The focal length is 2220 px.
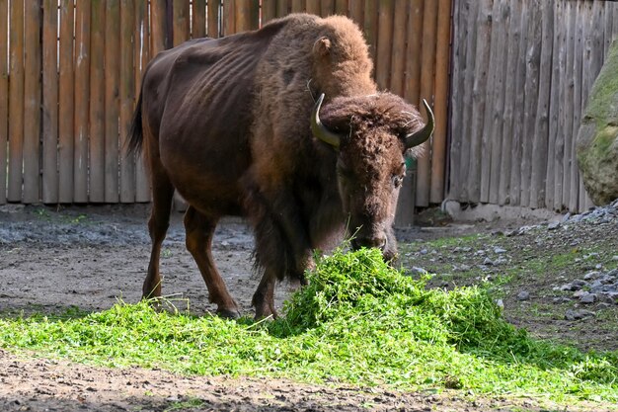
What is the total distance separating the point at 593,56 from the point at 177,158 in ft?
24.0

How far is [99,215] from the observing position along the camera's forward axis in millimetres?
27266

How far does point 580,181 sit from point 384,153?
9.84 meters

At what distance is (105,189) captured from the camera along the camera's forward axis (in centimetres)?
2750

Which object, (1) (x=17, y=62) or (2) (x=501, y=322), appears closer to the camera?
(2) (x=501, y=322)

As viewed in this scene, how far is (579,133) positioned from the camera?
22.6 m

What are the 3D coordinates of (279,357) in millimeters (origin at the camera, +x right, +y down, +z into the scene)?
(-155, 802, 11773)

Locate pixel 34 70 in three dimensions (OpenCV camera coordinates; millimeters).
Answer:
(-3319, -1633, 26781)

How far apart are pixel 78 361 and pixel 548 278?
23.6 ft

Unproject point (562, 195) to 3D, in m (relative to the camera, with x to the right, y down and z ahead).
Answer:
(2.76, -0.12, 24.17)

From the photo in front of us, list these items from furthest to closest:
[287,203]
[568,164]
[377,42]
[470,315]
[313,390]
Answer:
[377,42] → [568,164] → [287,203] → [470,315] → [313,390]

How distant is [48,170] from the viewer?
27000 millimetres

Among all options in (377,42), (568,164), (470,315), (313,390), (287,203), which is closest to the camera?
(313,390)

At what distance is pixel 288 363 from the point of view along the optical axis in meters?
11.6

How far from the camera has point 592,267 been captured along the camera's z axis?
1811 cm

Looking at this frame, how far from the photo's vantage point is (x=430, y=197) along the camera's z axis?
2889cm

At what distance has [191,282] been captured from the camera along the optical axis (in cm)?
2008

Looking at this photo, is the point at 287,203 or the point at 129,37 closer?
the point at 287,203

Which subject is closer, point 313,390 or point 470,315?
point 313,390

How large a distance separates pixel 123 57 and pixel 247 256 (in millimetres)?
4797

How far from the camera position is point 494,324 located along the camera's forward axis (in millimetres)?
12898

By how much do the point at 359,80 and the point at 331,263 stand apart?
8.28 ft

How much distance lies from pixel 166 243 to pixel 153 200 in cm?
596
